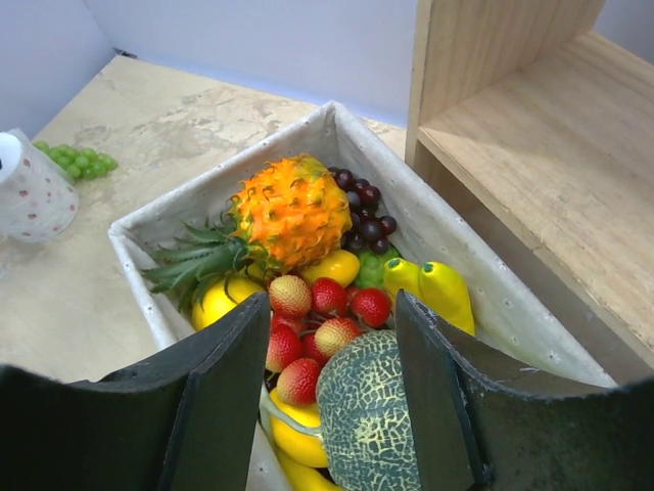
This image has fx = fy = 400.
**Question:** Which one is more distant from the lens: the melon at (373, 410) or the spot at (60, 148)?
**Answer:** Looks like the spot at (60, 148).

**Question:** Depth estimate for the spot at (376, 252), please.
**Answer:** Its depth is about 41.9cm.

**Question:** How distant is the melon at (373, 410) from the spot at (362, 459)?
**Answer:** Best guess: 2.9cm.

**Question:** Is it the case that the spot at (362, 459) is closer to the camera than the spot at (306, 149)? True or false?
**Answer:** True.

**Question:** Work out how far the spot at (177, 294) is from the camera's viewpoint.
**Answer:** 36.3cm or so.

